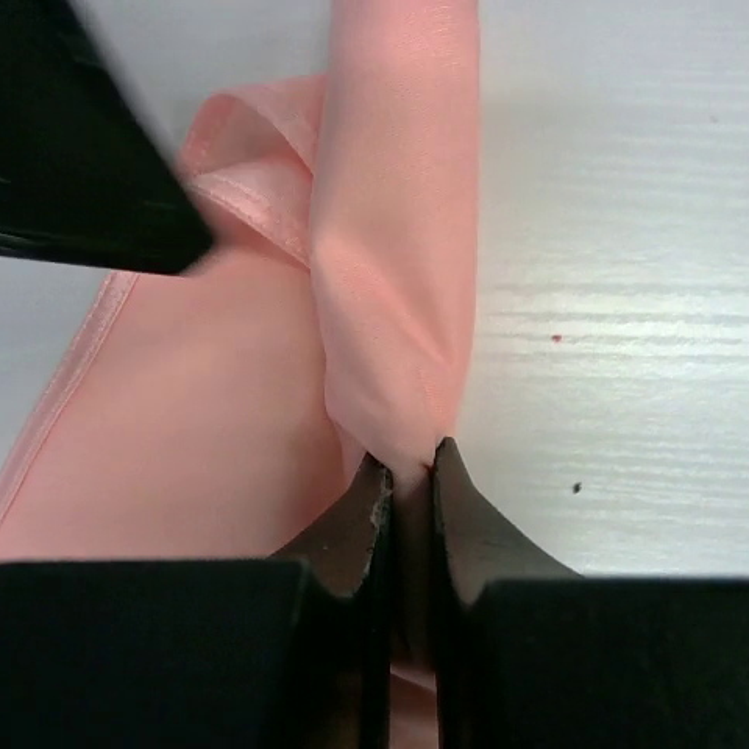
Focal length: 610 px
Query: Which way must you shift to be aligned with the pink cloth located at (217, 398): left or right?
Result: The answer is left.
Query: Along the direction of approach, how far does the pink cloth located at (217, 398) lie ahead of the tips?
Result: Approx. 21 mm.
